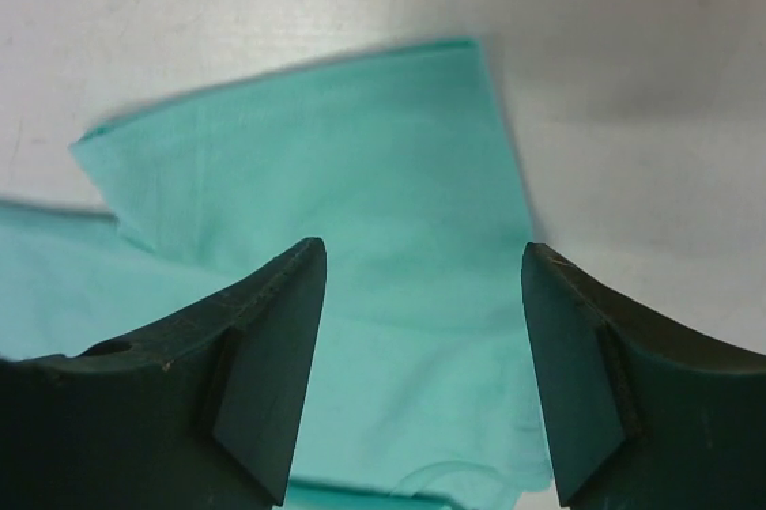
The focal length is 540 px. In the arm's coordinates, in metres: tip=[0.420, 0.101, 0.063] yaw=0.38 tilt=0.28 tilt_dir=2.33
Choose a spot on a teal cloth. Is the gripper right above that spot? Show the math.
Teal cloth: at (376, 154)
Where the gripper would land: (439, 155)
Error right in the picture ≈ -0.023 m
Error up in the picture ≈ -0.001 m
Picture right, in the arm's axes = (cos(yaw), sin(yaw)) = (cos(0.38), sin(0.38)) = (0.929, 0.371)
Picture up, in the arm's axes = (-sin(yaw), cos(yaw)) = (-0.371, 0.929)
Move = error right × picture right + error up × picture up = -0.023 × (0.929, 0.371) + (-0.001) × (-0.371, 0.929) = (-0.021, -0.009) m
Target = tip + move = (0.420, 0.101) + (-0.021, -0.009) = (0.399, 0.092) m
Distance to move = √((-0.021)² + (-0.009)²) = 0.023 m
Lined up (within 0.02 m)? 0.023 ≥ 0.02, so no
